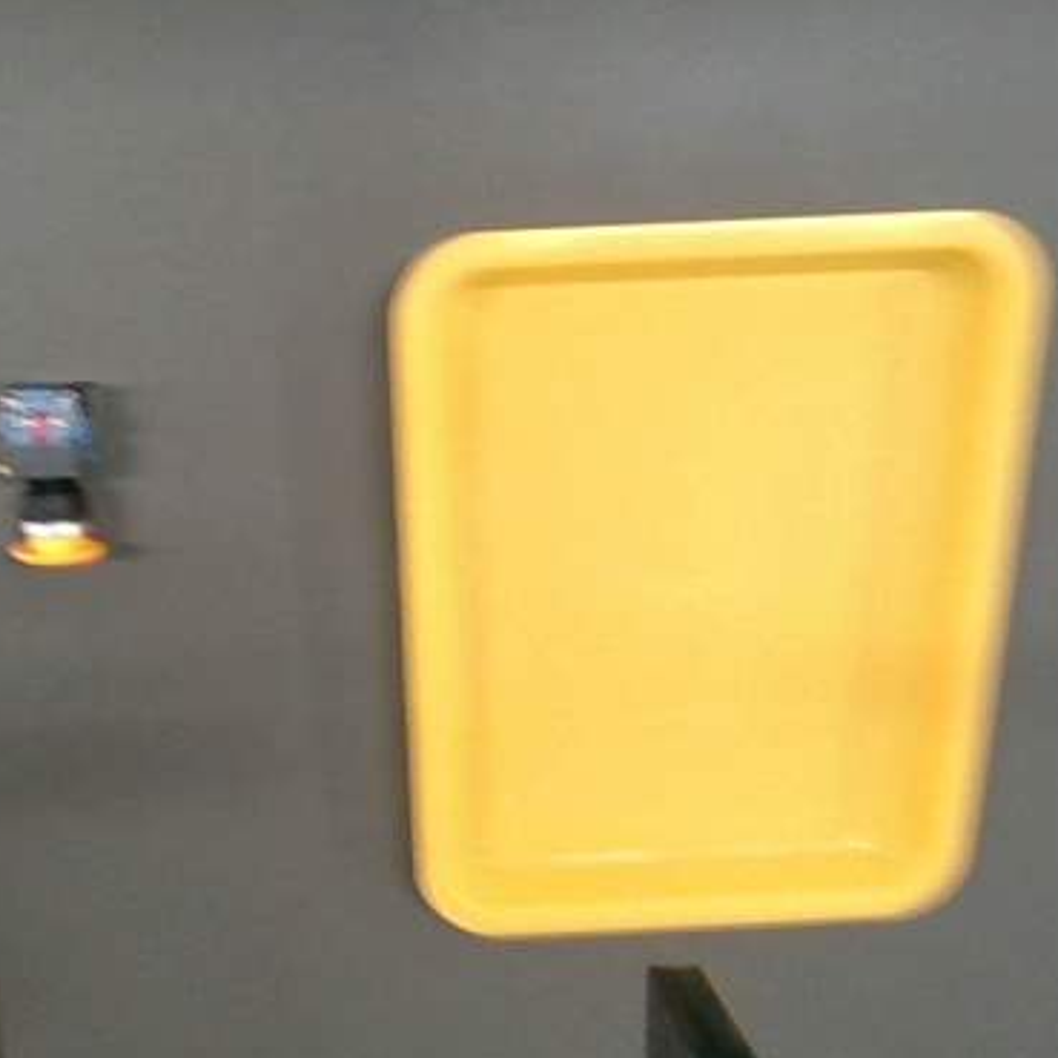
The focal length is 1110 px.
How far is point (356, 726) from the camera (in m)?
0.550
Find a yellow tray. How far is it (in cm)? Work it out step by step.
Pixel: (715, 460)
Opposite edges: (402, 588), (1009, 560)
Apparent size = √((1009 − 402)² + (588 − 560)²) = 608 px
Real size ≈ 27.0 cm
Depth = focal length × real size / apparent size = 1110 × 27.0 / 608 = 49.3 cm
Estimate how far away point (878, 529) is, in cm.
51.2
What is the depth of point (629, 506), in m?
0.508
